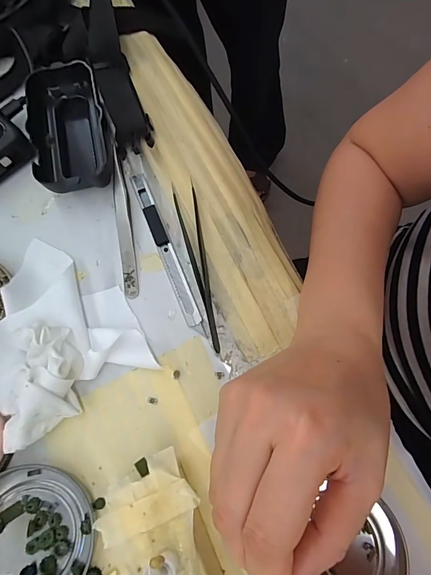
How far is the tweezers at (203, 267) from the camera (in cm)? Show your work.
Edge pixels: (192, 186), (217, 354)
Physical span across the view ≈ 12.3 cm
Span in pixels = √((217 − 192)² + (354 − 186)²) = 170 px
Focal length ≈ 350 px
Distance = focal length × physical span ÷ span in pixels = 350 × 12.3 ÷ 170 = 25.3 cm
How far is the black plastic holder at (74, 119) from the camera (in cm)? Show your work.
Edge pixels: (58, 64), (77, 190)
Physical span across the view ≈ 10.0 cm
Span in pixels = √((77 − 58)² + (190 − 64)²) = 127 px
Distance = focal length × physical span ÷ span in pixels = 350 × 10.0 ÷ 127 = 27.6 cm
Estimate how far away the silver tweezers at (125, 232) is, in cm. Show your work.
Edge pixels: (115, 147), (132, 299)
Physical span across the view ≈ 11.4 cm
Span in pixels = √((132 − 115)² + (299 − 147)²) = 153 px
Distance = focal length × physical span ÷ span in pixels = 350 × 11.4 ÷ 153 = 26.1 cm
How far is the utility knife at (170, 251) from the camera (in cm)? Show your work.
Edge pixels: (136, 175), (197, 325)
Physical span across the view ≈ 11.9 cm
Span in pixels = √((197 − 136)² + (325 − 175)²) = 162 px
Distance = focal length × physical span ÷ span in pixels = 350 × 11.9 ÷ 162 = 25.7 cm
